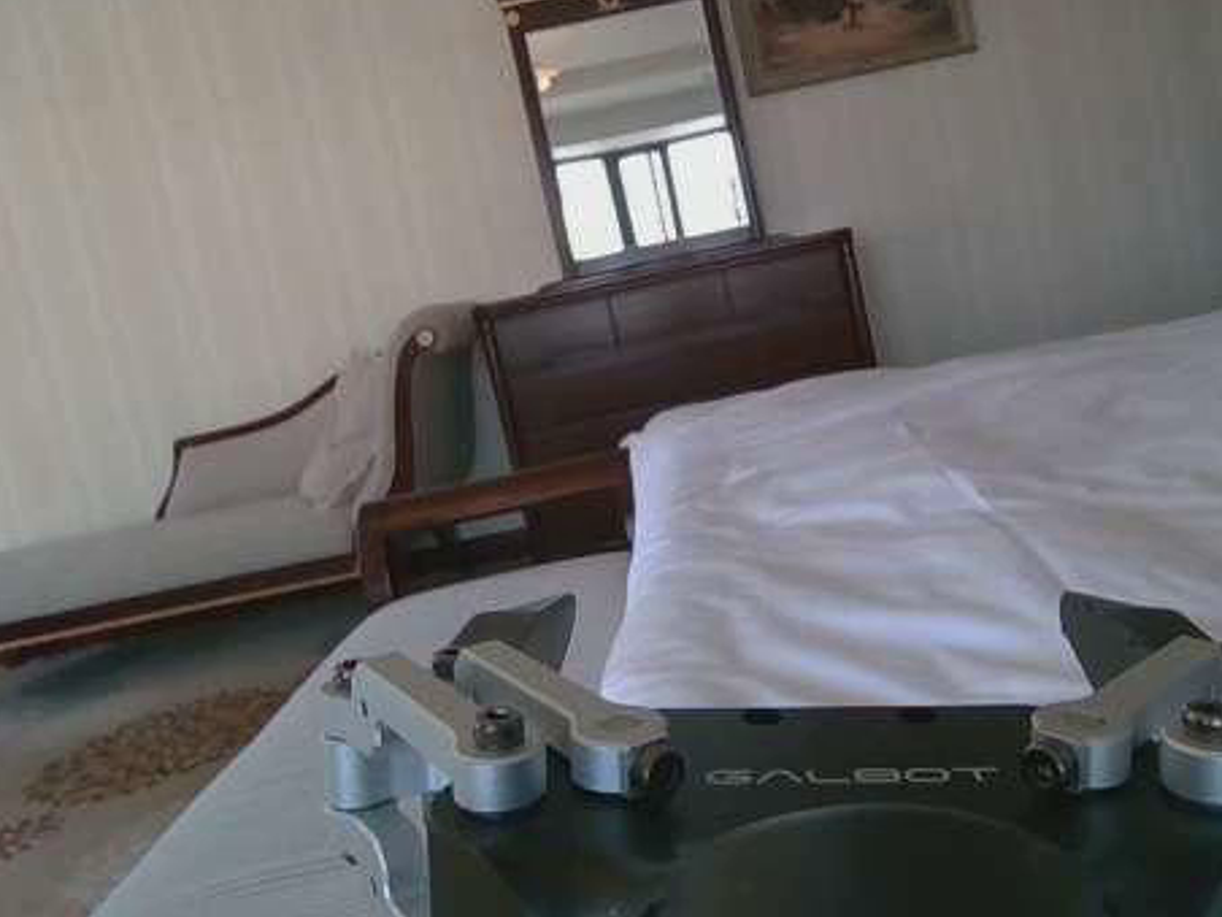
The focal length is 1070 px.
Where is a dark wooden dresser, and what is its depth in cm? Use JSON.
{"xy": [590, 355], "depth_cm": 319.7}
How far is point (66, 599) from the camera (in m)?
2.972
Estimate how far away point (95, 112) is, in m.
3.518
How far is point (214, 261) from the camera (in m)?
3.580
